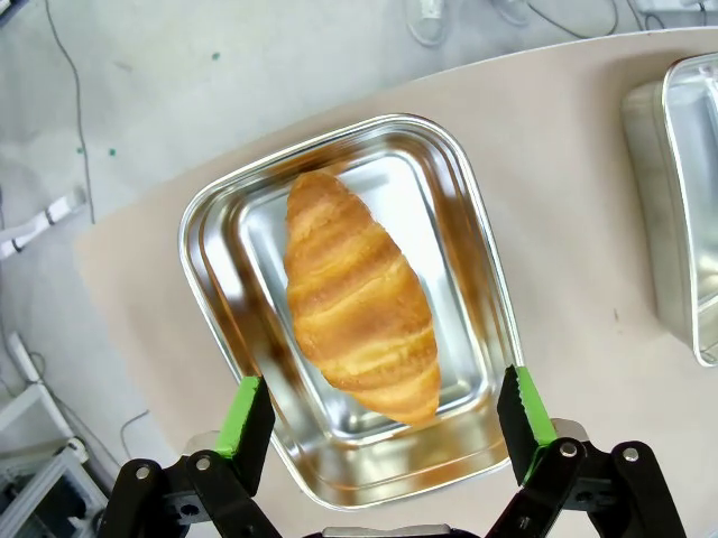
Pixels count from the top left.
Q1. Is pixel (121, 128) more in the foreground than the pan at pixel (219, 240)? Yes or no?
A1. No.

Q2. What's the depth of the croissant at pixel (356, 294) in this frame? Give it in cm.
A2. About 18.1 centimetres.

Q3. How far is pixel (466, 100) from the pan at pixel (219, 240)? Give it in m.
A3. About 0.147 metres.

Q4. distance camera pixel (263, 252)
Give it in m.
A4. About 0.218 metres.

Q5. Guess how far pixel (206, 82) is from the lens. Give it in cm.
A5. About 100.8 centimetres.

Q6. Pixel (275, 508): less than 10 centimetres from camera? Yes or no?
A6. No.

